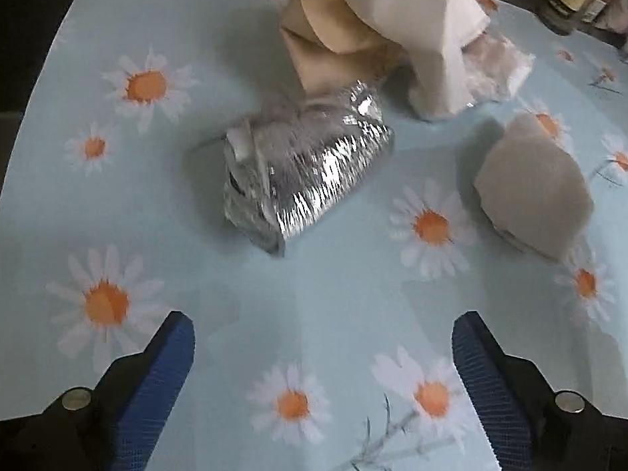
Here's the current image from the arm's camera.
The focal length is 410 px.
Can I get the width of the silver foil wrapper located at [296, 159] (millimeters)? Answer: 53 mm
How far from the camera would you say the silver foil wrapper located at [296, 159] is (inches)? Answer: 6.8 in
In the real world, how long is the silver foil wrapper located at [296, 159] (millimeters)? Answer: 96 mm
